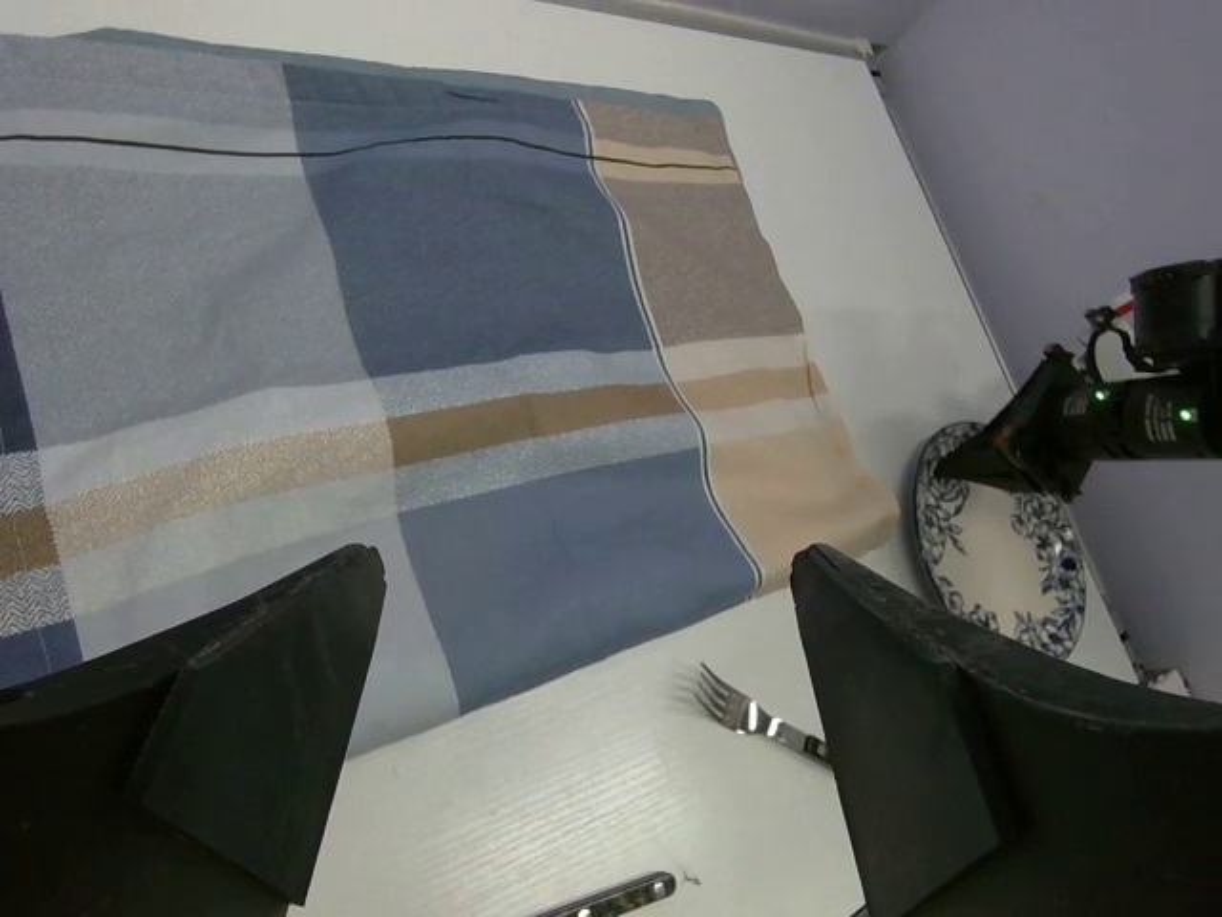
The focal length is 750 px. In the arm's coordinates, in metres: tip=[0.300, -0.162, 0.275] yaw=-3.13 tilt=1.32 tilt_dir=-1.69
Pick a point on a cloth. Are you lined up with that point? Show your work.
Cloth: at (461, 323)
Going straight down, the gripper lands at: (352, 687)
Offset right in the picture ≈ 0.034 m
Offset up in the picture ≈ 0.211 m
Picture right, in the arm's axes = (cos(yaw), sin(yaw)) = (cos(-3.13), sin(-3.13)) = (-1.000, -0.012)
Picture up, in the arm's axes = (-sin(yaw), cos(yaw)) = (0.012, -1.000)
Move = offset right × picture right + offset up × picture up = 0.034 × (-1.000, -0.012) + 0.211 × (0.012, -1.000) = (-0.031, -0.211) m
New position = tip + move = (0.300, -0.162) + (-0.031, -0.211) = (0.269, -0.373) m
Distance to move = √((-0.031)² + (-0.211)²) = 0.213 m
Lined up (within 0.02 m)? 0.213 ≥ 0.02, so no
